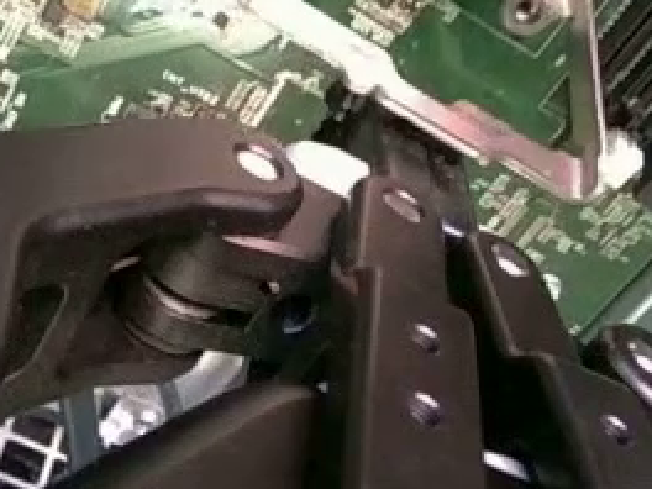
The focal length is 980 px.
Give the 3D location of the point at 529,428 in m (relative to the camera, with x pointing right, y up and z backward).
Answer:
(0.021, -0.019, -0.103)

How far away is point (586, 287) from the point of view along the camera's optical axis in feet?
0.776

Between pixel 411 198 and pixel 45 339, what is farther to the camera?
pixel 411 198

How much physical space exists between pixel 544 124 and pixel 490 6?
0.030m

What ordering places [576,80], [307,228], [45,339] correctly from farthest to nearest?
[576,80], [307,228], [45,339]

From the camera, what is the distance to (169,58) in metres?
0.204

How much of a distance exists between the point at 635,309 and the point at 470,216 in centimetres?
10.2

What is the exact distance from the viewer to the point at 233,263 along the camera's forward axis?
117 mm

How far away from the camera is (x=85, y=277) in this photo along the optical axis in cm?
10.3

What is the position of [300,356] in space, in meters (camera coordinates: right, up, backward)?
(-0.003, -0.012, -0.109)

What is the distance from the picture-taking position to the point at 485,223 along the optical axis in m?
0.226

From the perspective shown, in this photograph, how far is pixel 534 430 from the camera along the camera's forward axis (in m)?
0.102

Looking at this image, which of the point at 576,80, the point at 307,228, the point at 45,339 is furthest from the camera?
the point at 576,80

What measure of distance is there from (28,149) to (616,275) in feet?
0.556

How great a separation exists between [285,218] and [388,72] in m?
0.054

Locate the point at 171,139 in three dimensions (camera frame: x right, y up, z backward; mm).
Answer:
(-18, 12, -116)

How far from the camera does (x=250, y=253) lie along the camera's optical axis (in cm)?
11.7

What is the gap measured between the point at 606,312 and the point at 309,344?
150 mm

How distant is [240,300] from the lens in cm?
12.0

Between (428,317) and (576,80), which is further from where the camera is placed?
(576,80)

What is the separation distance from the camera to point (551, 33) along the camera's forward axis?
0.201 metres

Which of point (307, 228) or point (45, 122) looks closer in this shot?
point (307, 228)

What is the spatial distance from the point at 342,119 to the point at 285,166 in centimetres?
4.4
